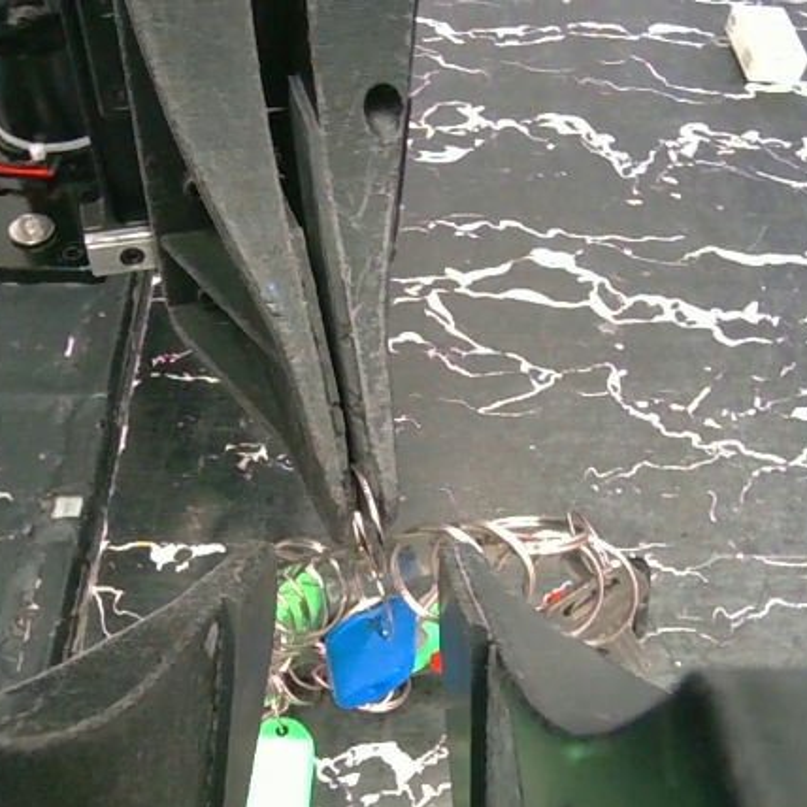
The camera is 27 cm above the work surface.
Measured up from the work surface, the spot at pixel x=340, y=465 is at 14 cm.
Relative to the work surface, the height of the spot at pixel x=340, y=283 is 16 cm.
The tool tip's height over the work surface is 14 cm.
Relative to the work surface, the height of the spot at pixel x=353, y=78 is 18 cm.
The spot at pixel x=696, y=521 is 0 cm above the work surface.
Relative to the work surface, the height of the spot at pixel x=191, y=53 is 19 cm.
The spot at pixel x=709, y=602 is 0 cm above the work surface.
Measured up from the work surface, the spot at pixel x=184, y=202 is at 15 cm.
